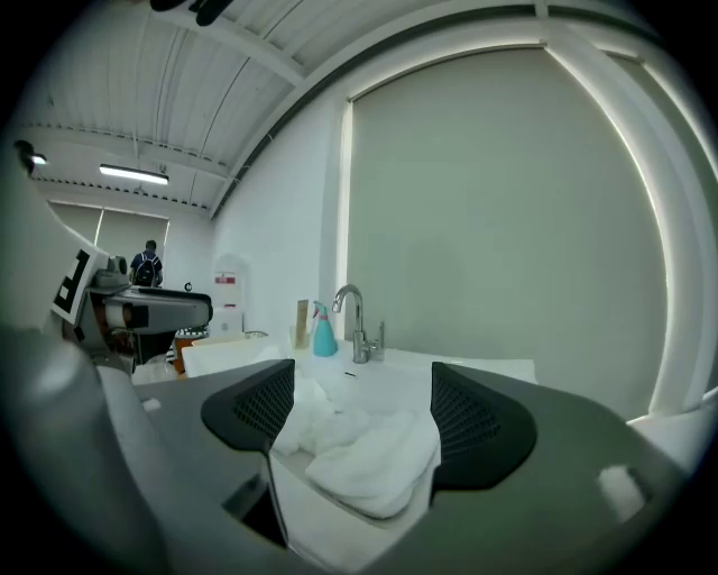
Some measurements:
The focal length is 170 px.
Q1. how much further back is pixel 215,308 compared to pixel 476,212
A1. About 617 millimetres

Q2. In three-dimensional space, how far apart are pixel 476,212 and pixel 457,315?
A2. About 380 millimetres

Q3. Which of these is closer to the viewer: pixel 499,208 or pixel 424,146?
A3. Pixel 499,208

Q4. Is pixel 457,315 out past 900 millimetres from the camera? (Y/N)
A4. N

